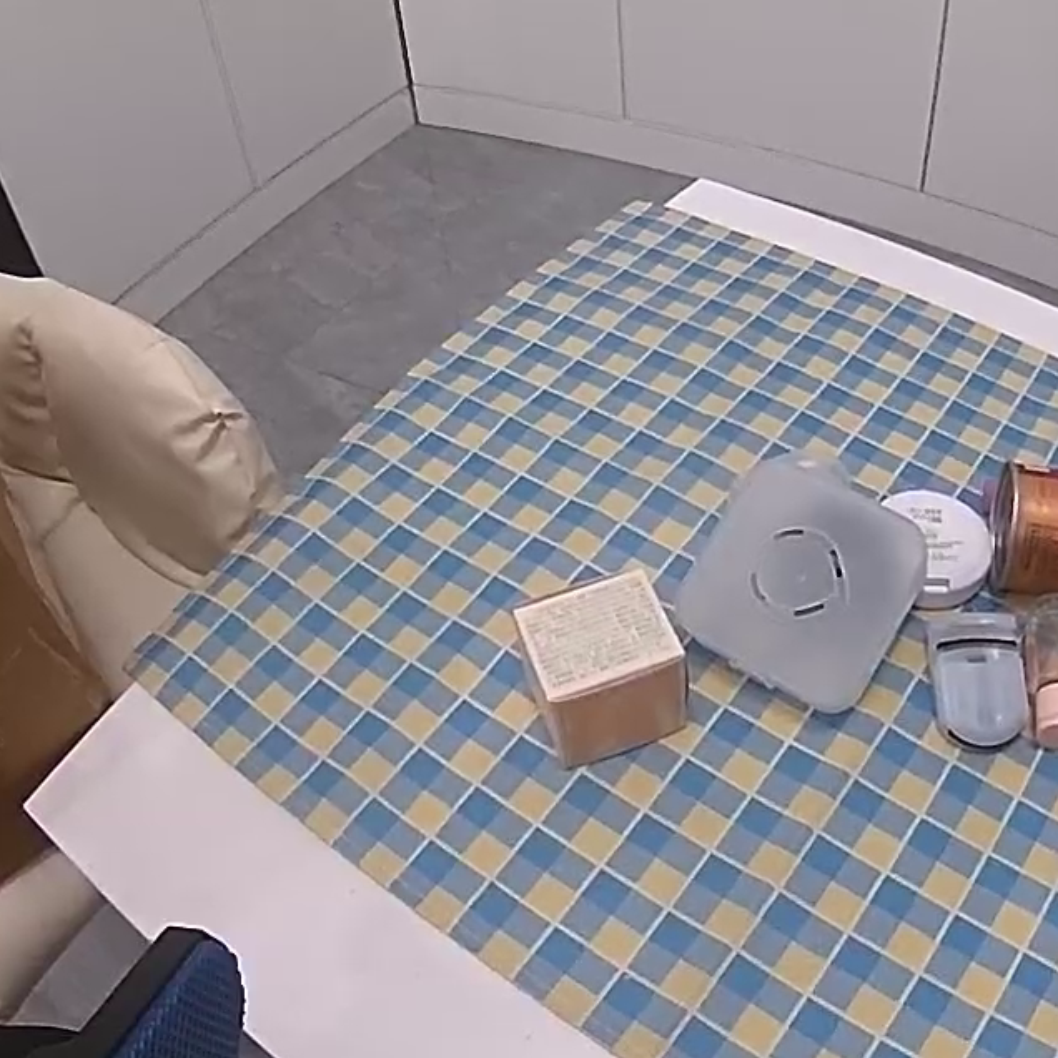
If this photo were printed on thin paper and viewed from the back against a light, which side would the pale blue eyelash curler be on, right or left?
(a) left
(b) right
(a)

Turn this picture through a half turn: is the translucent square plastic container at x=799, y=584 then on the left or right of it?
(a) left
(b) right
(a)

